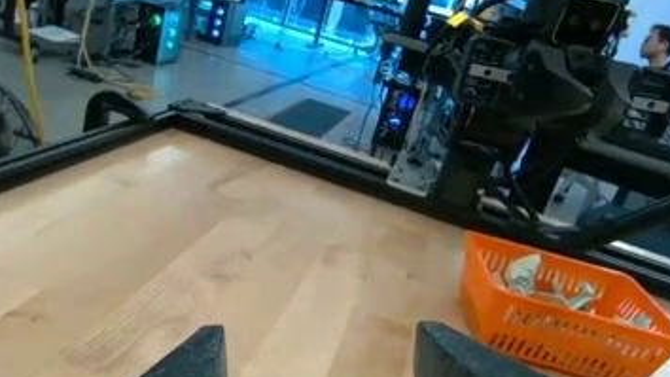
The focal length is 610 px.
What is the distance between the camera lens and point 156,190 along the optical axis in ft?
1.893

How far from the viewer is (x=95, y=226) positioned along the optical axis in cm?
47.6

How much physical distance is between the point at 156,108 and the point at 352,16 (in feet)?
13.853

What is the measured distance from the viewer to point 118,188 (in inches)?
21.89

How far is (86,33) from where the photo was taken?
4.328m

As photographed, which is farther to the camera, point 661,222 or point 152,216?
point 661,222

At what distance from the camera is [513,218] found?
761 millimetres

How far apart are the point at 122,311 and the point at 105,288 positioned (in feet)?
0.090

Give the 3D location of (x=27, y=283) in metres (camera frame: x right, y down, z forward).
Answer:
(-0.200, 0.061, 0.375)

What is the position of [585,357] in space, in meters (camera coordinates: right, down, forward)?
(0.185, 0.126, 0.471)

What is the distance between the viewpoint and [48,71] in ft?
13.053

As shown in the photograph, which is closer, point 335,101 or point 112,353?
point 112,353

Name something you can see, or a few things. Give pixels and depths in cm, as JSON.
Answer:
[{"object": "tray", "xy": [574, 328], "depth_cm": 45.8}]

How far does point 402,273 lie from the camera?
565mm

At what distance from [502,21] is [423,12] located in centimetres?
70.2

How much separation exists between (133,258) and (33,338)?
0.124 meters

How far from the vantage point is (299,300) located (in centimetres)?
46.3

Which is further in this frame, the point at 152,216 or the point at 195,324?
the point at 152,216
